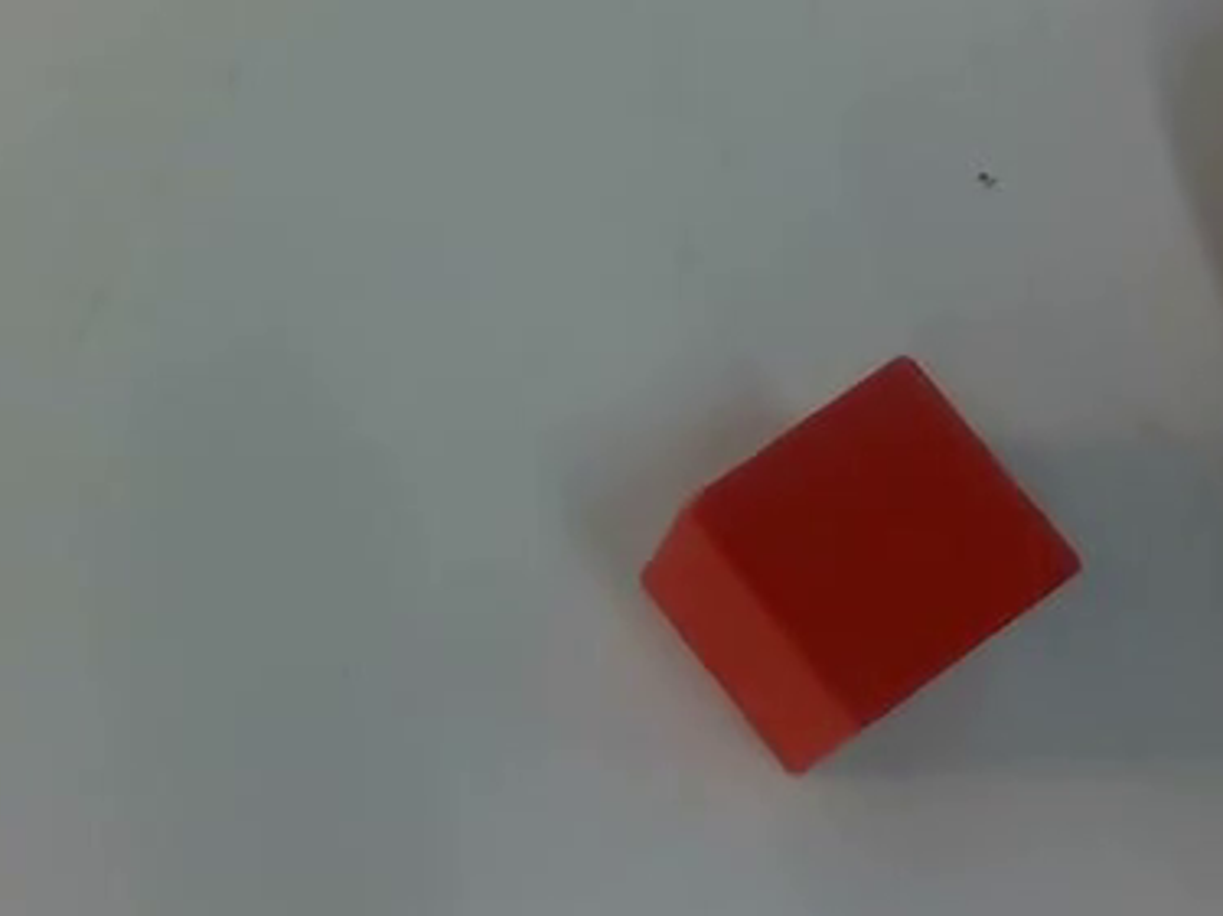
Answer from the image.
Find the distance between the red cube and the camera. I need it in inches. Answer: Maybe 13.2 inches.
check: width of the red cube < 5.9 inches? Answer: yes
